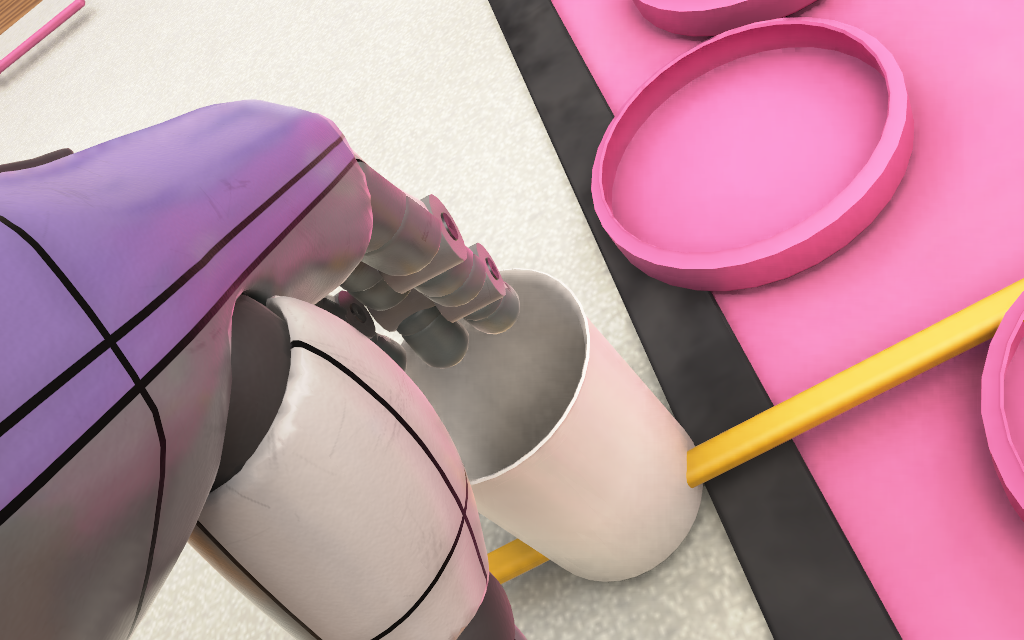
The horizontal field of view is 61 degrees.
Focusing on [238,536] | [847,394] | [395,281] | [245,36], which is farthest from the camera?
[245,36]

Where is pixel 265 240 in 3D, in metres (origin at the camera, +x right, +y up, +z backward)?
(-0.028, 0.009, -0.098)

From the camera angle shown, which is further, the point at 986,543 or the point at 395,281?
the point at 986,543

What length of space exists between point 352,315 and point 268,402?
12.6 cm

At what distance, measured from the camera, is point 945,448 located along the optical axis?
0.242 m

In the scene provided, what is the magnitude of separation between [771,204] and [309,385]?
0.254 metres

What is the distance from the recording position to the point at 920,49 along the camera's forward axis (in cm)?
31.8

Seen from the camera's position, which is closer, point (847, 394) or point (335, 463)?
point (335, 463)

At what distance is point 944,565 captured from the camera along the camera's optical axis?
0.746 ft

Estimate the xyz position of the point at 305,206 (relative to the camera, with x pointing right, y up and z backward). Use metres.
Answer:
(-0.026, 0.014, -0.110)

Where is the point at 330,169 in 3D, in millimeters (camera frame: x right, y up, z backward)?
(-25, 21, -122)

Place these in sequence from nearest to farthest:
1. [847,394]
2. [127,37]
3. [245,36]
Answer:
[847,394], [245,36], [127,37]

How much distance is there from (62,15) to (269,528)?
0.923 m

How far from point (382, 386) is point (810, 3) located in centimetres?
32.2

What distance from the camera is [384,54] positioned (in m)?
0.518

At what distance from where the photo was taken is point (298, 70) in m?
0.565

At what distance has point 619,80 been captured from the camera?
39.5 cm

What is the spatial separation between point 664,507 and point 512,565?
0.179 feet

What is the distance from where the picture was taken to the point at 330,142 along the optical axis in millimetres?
128

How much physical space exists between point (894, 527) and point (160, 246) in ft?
0.720

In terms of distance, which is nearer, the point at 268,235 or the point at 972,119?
the point at 268,235

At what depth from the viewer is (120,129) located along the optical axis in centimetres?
66.7

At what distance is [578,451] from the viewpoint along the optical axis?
0.213 m
